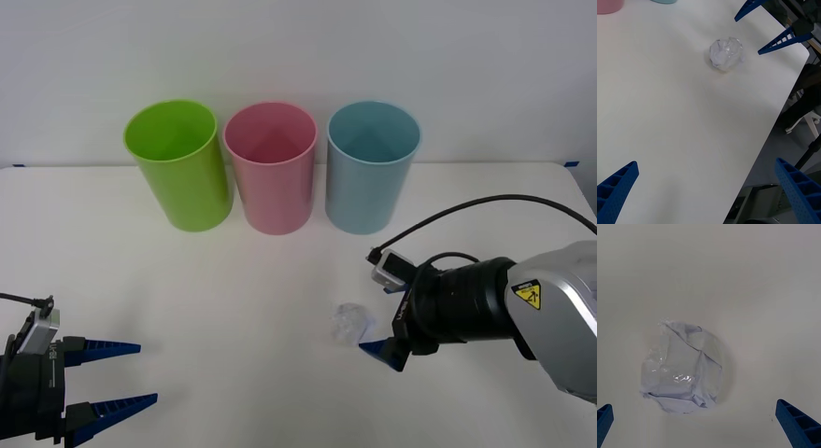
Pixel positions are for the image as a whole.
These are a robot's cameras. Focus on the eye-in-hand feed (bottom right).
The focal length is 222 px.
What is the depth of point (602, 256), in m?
0.256
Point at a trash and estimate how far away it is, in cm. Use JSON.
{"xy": [681, 370], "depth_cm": 16.1}
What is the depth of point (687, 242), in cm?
25.3
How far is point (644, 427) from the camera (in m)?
0.218
